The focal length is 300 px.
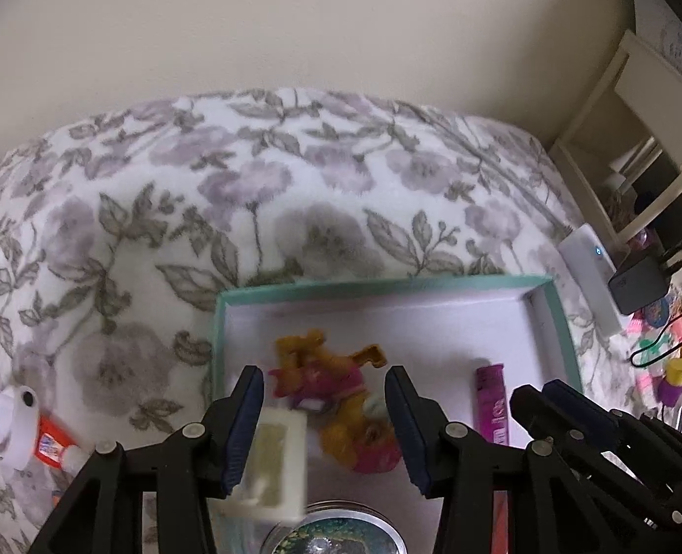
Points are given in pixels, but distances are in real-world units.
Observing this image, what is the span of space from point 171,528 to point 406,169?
0.913 feet

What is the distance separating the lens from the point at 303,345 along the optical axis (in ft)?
0.441

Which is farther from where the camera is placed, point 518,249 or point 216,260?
point 518,249

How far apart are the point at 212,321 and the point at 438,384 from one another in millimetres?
142

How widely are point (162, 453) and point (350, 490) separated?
0.115 metres

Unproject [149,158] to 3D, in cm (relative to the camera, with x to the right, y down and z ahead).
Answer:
(-16.7, -10.8, 21.5)

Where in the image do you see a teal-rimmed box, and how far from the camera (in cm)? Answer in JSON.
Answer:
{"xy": [373, 285], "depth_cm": 16.4}

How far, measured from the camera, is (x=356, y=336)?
17.5 cm

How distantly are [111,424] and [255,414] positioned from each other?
0.373ft

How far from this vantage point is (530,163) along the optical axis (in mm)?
323

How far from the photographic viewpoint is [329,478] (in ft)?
0.446

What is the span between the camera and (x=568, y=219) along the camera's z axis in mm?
289

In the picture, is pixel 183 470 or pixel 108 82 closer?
pixel 183 470

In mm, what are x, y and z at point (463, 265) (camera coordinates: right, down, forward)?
(94, -10, 219)

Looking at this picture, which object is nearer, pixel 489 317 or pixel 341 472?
pixel 341 472

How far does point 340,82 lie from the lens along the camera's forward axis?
306 mm

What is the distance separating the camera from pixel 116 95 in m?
0.241

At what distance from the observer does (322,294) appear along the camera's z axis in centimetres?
16.2
